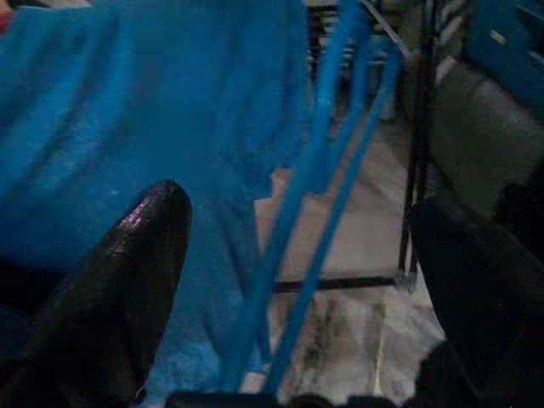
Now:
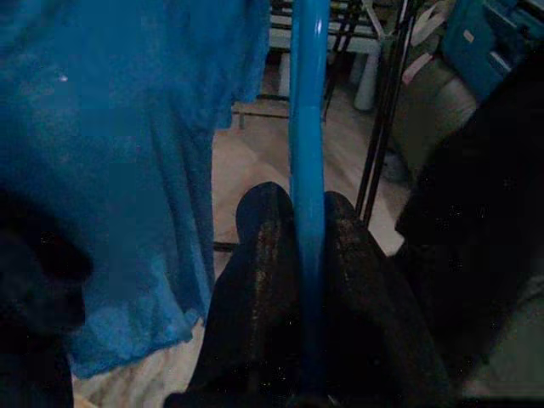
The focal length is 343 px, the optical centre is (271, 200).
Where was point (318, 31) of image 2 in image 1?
moved
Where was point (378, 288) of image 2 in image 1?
on the gripper
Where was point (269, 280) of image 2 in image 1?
on the gripper
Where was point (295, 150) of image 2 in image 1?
on the gripper
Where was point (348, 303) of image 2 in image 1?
on the gripper
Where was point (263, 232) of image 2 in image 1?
on the gripper
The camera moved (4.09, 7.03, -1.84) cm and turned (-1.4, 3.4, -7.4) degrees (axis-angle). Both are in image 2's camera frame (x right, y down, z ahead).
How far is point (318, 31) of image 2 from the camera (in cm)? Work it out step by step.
Match in image 1: it moved, so can't triangulate
Depth by eye ≈ 7.5 cm
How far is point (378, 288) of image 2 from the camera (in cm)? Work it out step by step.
Match in image 1: it moves with the camera, so can't triangulate
Depth by eye ≈ 6.1 cm
